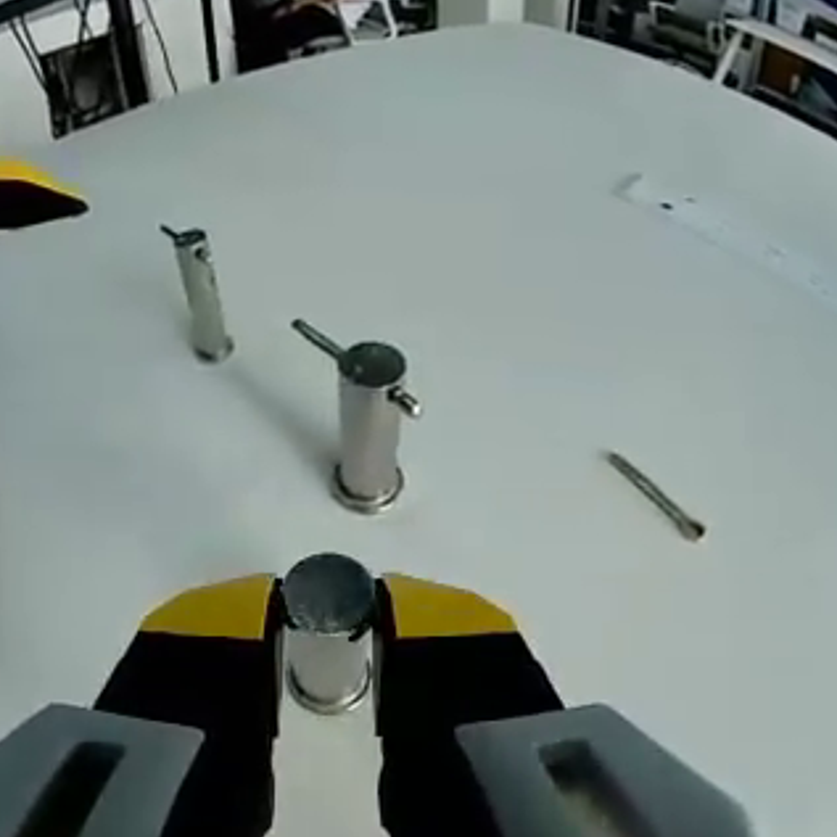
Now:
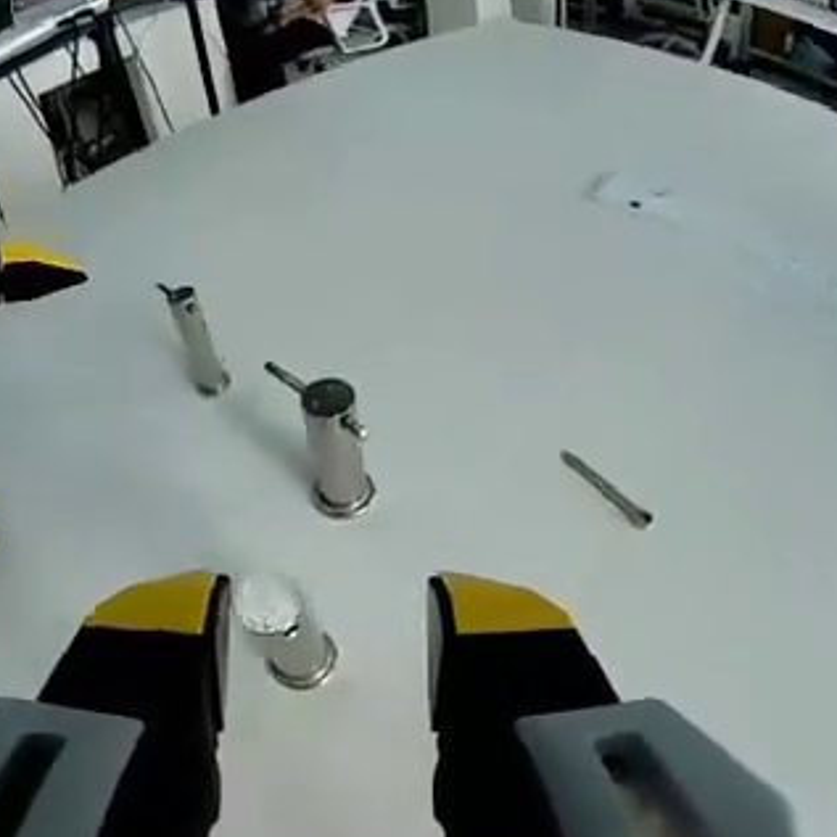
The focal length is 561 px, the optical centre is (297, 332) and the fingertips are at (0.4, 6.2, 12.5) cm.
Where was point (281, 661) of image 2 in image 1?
[306, 679]
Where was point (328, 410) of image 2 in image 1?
[374, 379]
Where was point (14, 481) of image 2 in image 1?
out of view
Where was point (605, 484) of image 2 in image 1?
[654, 489]
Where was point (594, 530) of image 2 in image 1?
[641, 540]
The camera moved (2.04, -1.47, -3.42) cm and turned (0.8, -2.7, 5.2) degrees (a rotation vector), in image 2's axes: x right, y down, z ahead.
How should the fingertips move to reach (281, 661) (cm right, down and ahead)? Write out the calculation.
In image 1: (306, 679)
Lens distortion: significant, but it mostly cancels in the depth
With the camera's turn undone = (306, 679) rotated by (-0.8, 2.7, -5.2) degrees = (365, 688)
Disparity in x = 365 − 281 = 84 px
Pixels from centre = 365 − 297 = 68 px
Depth = (focal length × move right − pixels from centre × move ahead) ÷ disparity = (561 × 2.04 − 68 × (-3.42)) ÷ 84 = (1144.44 − (-232.56)) ÷ 84 = 1377 ÷ 84 = 16.4 cm
Right of the camera ≈ -0.5 cm
Down from the camera ≈ 11.0 cm
Offset = (right, down, depth) − fingertips = (-0.5, 11.0, 16.4) − (0.4, 6.2, 12.5) = (-0.9, 4.8, 3.9) cm
Between the fingers? no
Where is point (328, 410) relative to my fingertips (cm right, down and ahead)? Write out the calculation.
In image 1: (374, 379)
Lens distortion: small
With the camera's turn undone = (374, 379) rotated by (-0.8, 2.7, -5.2) degrees = (406, 379)
Disparity in x = 406 − 328 = 78 px
Pixels from centre = 406 − 297 = 109 px
Depth = (focal length × move right − pixels from centre × move ahead) ÷ disparity = (561 × 2.04 − 109 × (-3.42)) ÷ 78 = (1144.44 − (-372.78)) ÷ 78 = 1517.22 ÷ 78 = 19.5 cm
Right of the camera = (x − centre x) × depth ÷ focal length = (328 − 297) × 19.5 ÷ 561 = 1.1 cm
Down from the camera = (y − centre y) × depth ÷ focal length = (410 − 332) × 19.5 ÷ 561 = 2.7 cm
Offset = (right, down, depth) − fingertips = (1.1, 2.7, 19.5) − (0.4, 6.2, 12.5) = (0.7, -3.5, 7.0) cm
Between the fingers? no
